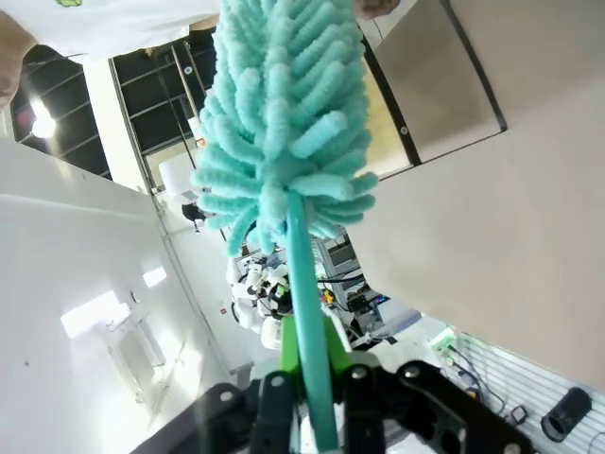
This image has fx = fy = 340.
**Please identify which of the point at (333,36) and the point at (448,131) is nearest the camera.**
point at (333,36)

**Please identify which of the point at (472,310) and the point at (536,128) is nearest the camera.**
point at (536,128)

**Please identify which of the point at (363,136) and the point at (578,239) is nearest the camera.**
point at (363,136)

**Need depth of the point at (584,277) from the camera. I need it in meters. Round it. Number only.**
0.36

